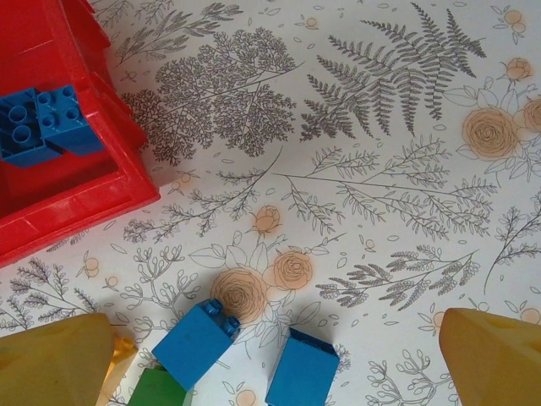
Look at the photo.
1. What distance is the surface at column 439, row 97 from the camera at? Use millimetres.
246 mm
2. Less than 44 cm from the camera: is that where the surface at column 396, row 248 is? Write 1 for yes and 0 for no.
1
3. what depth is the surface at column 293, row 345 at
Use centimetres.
18.9 cm
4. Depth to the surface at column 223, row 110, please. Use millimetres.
252 mm
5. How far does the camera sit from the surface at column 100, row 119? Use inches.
6.8 in
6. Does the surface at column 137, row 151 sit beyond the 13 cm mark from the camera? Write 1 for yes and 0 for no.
1
